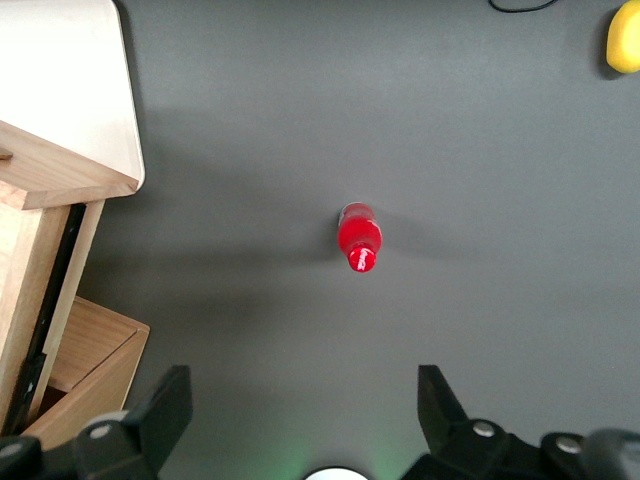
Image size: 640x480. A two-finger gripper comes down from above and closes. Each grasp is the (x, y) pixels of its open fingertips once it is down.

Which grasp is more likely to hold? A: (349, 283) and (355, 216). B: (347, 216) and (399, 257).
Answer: A

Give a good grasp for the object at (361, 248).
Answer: [[326, 245], [397, 246]]

